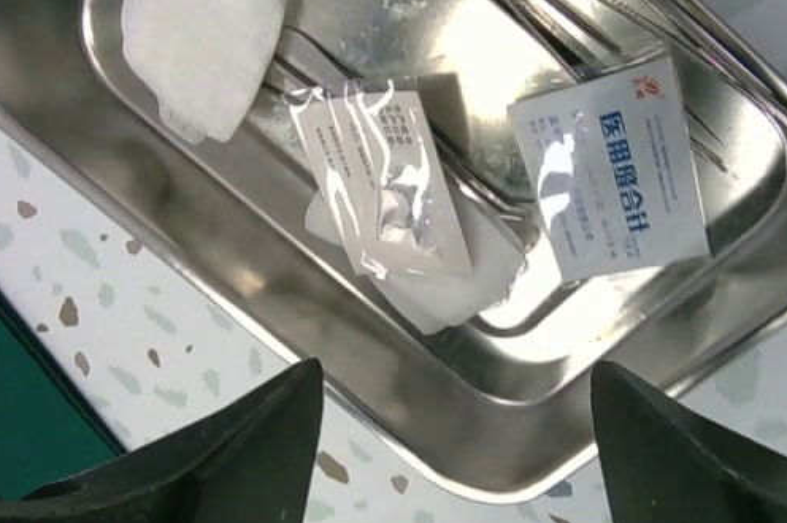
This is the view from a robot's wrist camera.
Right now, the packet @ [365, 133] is 8.5 centimetres from the gripper tips.
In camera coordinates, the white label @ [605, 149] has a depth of 18.2 centimetres.
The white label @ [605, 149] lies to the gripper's right.
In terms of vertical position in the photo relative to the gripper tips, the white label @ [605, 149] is further up.
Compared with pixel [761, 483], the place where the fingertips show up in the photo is higher.
